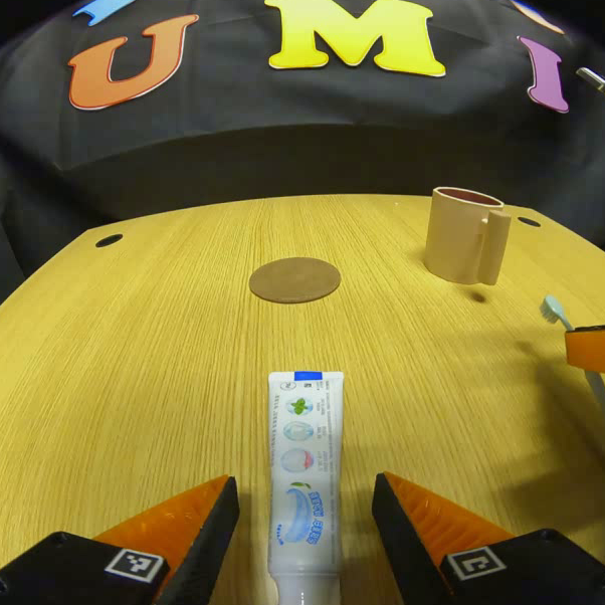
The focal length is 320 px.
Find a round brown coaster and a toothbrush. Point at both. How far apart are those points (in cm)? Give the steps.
Round brown coaster: at (296, 279), depth ≈ 28.6 cm
Toothbrush: at (551, 308), depth ≈ 18.3 cm
Difference across the image ≈ 19.2 cm
Depth difference = 28.6 - 18.3 = 10.3 cm
Distance = √(difference across the image² + depth difference²) = √(19.2² + 10.3²) = 21.8 cm
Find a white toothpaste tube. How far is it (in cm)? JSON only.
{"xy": [306, 393], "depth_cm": 17.2}
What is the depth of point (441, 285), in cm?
27.9
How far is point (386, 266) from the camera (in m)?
0.307
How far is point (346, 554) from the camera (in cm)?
11.8
